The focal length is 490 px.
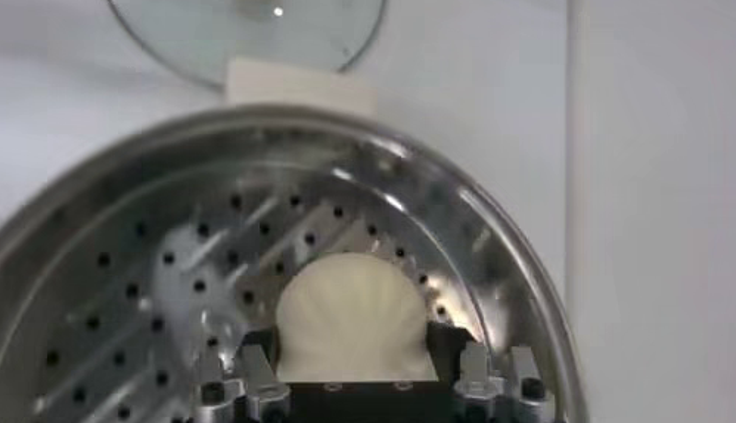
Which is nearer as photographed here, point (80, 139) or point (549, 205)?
point (80, 139)

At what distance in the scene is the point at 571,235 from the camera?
0.549 metres

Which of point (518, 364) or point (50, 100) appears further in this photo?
point (50, 100)

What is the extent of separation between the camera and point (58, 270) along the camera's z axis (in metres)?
0.239

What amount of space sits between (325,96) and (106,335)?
17.0 centimetres

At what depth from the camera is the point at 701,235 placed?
1.949 ft

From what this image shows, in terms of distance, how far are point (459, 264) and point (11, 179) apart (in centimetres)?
35.9

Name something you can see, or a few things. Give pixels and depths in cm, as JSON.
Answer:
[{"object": "held baozi", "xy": [350, 319], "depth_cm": 22.0}]

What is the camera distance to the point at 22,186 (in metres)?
0.376

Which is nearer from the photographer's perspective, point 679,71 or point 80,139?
point 80,139

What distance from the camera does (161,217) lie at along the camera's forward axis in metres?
0.265

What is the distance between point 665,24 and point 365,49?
39.2 cm

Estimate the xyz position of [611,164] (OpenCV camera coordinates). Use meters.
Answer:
(0.272, -0.052, 0.565)

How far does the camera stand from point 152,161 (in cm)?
22.1

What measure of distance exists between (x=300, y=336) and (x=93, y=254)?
0.406ft

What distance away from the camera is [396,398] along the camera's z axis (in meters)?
0.157

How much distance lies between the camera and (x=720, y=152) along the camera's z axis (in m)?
0.627

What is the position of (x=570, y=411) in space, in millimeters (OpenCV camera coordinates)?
(107, 106, 261)
